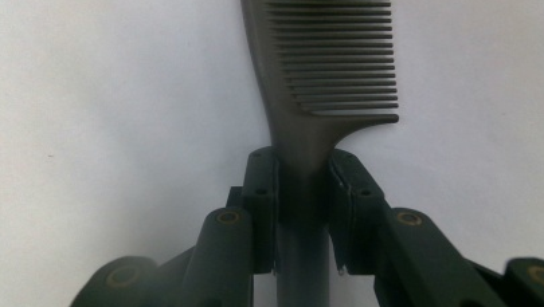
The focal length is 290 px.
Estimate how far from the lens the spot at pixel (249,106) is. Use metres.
Close to 0.107 metres.
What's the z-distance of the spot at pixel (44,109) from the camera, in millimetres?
That's 110 millimetres.
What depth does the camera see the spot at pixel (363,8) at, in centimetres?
Approximately 8.2 centimetres.
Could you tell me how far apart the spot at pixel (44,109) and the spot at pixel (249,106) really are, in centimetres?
7.7 centimetres
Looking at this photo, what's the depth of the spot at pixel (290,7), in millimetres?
81 millimetres from the camera.
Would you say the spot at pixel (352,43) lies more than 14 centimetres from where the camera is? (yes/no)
No
